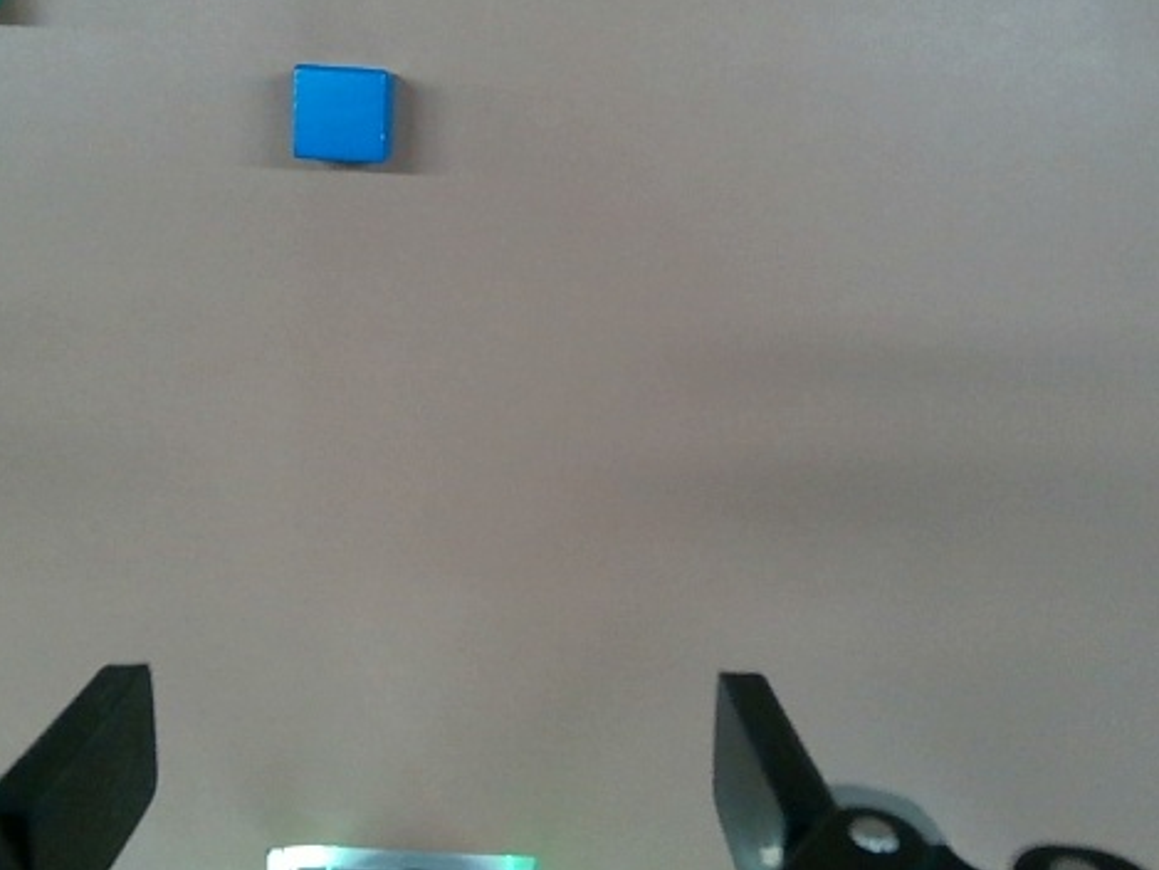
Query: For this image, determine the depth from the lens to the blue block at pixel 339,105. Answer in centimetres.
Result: Approx. 50.8 centimetres
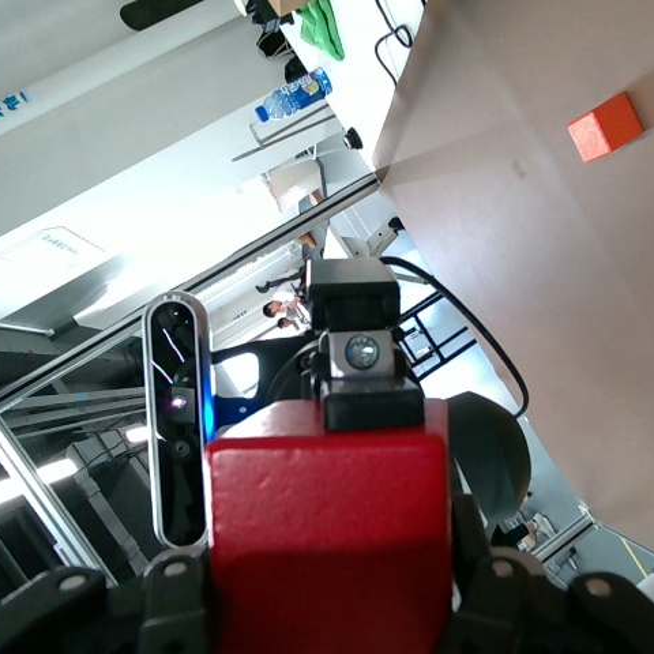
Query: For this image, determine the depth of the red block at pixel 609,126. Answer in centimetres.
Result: Approx. 58.3 centimetres
